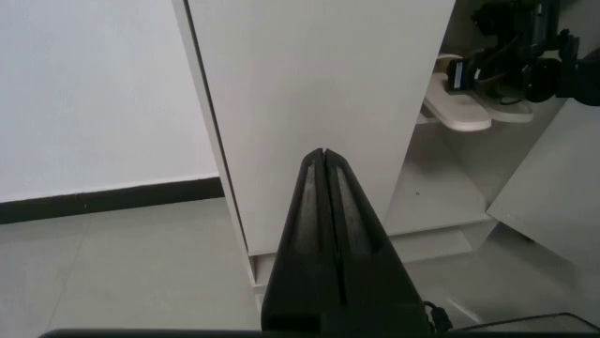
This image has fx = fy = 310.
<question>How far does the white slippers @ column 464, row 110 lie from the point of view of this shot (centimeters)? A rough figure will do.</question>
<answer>About 37cm.</answer>
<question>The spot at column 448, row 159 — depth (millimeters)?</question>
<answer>About 593mm.</answer>
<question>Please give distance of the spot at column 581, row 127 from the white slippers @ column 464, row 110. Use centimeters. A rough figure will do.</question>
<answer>About 14cm.</answer>
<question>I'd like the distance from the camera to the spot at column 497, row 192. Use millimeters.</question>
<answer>About 505mm.</answer>
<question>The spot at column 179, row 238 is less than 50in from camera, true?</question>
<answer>Yes.</answer>
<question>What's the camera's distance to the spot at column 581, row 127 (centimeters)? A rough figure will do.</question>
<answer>About 36cm.</answer>
